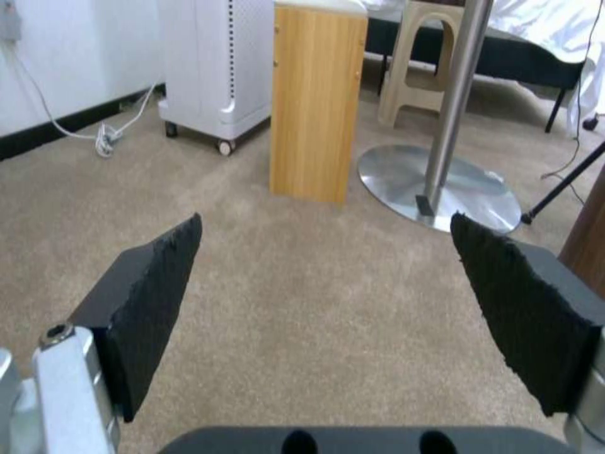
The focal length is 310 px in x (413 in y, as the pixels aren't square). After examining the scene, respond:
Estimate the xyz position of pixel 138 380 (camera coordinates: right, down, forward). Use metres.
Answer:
(-0.042, 0.029, 0.076)

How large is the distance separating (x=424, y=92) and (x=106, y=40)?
143.0 centimetres

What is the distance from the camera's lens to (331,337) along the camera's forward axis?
598mm

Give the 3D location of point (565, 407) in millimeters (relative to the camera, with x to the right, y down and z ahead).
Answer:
(68, 36, 79)

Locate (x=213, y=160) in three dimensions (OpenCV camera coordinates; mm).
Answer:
(-323, -173, 1092)

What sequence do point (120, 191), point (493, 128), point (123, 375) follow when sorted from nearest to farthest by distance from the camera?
point (123, 375)
point (120, 191)
point (493, 128)

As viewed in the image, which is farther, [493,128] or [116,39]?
[493,128]

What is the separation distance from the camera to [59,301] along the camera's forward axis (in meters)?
0.593

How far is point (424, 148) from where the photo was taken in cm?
133.3

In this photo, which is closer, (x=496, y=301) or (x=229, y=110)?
(x=496, y=301)

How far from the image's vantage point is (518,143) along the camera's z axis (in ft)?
5.099

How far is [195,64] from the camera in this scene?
1043 mm

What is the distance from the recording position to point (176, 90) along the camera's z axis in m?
1.110

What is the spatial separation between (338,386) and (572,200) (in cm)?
114.9

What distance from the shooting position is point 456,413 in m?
0.509

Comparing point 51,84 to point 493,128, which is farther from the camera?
point 493,128

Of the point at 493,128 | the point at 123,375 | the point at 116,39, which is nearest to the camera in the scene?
the point at 123,375

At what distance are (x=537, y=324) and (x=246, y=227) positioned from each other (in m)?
0.774

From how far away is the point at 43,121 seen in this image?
108.2 centimetres

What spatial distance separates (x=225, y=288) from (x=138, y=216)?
33.3 centimetres

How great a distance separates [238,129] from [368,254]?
0.624m

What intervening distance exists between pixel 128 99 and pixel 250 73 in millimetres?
652

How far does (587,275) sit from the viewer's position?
2.402 feet
